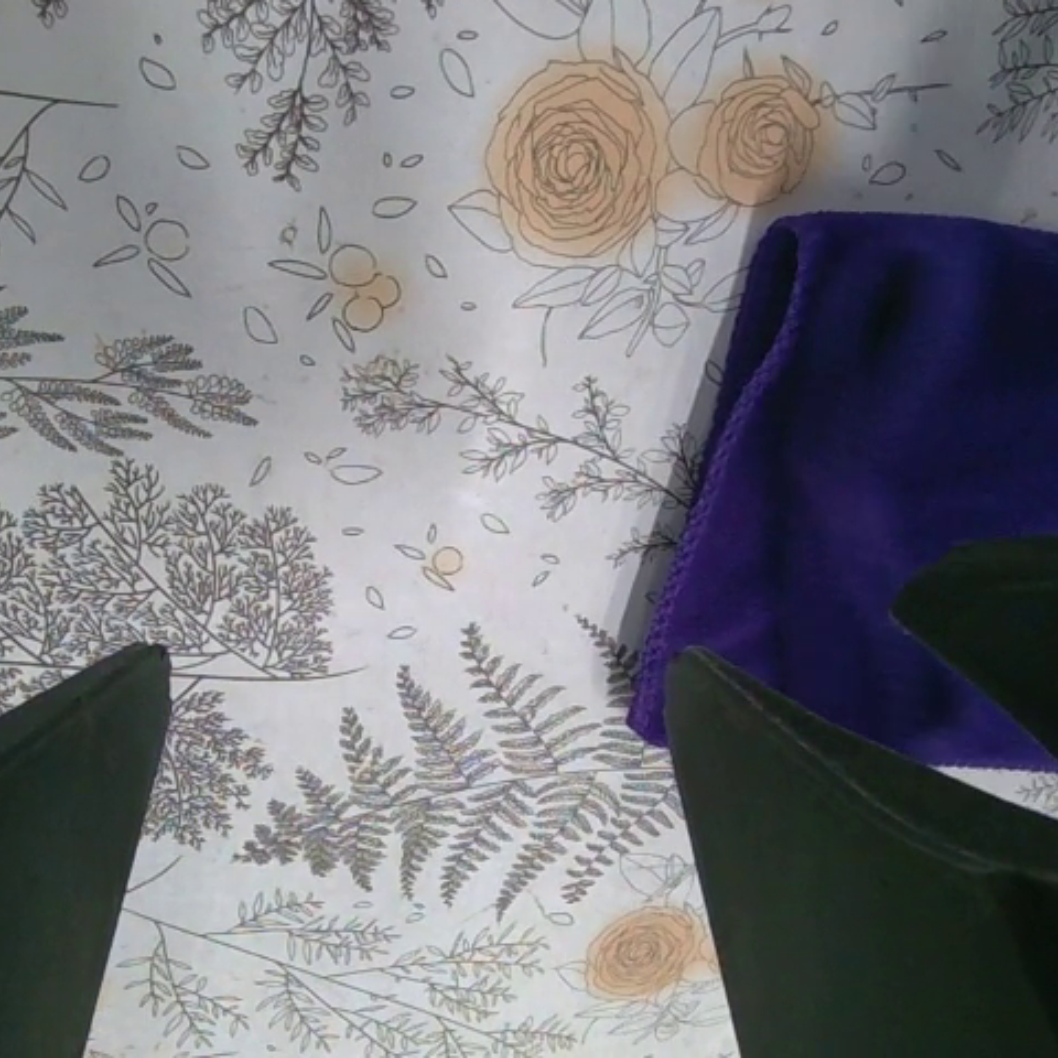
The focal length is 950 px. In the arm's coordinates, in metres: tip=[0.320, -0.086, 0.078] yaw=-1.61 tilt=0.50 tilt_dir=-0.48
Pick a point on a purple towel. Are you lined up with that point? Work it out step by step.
Purple towel: at (1001, 380)
Spot straight below the gripper: (346, 494)
Offset right in the picture ≈ 0.156 m
Offset up in the picture ≈ 0.021 m
Picture right, in the arm's axes = (cos(yaw), sin(yaw)) = (cos(-1.61), sin(-1.61)) = (-0.039, -0.999)
Picture up, in the arm's axes = (-sin(yaw), cos(yaw)) = (0.999, -0.039)
Move = offset right * picture right + offset up * picture up = 0.156 * (-0.039, -0.999) + 0.021 * (0.999, -0.039) = (0.015, -0.157) m
Target = tip + move = (0.320, -0.086) + (0.015, -0.157) = (0.335, -0.243) m
Length of the move = sqrt(0.015^2 + (-0.157)^2) = 0.158 m
Lined up (within 0.02 m)? 0.158 >= 0.02, so no
